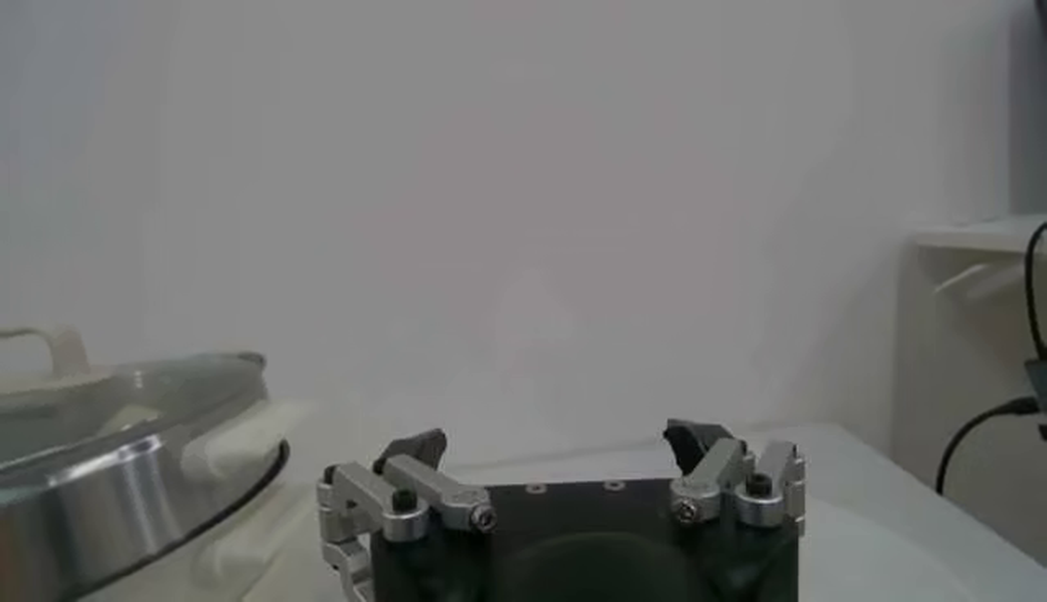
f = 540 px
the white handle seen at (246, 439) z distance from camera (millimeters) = 330
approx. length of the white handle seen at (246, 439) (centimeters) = 9.0
